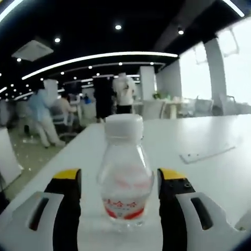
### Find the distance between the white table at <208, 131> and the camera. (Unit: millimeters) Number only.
516

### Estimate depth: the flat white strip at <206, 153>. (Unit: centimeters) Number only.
30.7

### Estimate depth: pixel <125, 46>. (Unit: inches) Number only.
129.4

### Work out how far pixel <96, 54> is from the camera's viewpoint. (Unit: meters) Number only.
3.280

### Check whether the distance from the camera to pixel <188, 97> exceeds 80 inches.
Yes.

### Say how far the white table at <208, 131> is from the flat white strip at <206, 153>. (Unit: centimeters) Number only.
29.5

